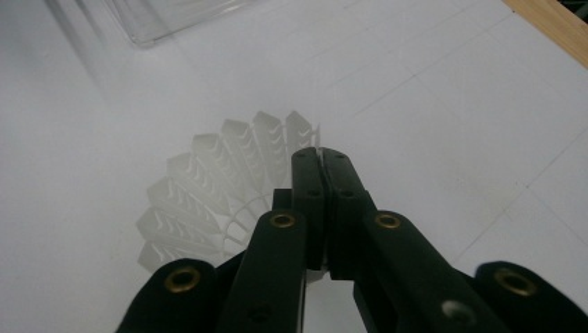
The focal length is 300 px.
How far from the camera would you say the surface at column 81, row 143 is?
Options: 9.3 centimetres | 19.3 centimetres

19.3 centimetres

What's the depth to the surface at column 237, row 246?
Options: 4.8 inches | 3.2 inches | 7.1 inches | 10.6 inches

7.1 inches

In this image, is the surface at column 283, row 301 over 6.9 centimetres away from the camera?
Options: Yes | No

No

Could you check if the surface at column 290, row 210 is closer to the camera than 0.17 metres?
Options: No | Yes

Yes

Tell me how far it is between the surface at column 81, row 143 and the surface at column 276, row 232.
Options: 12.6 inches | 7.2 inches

7.2 inches

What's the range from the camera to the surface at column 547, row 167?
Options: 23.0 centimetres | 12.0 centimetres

23.0 centimetres

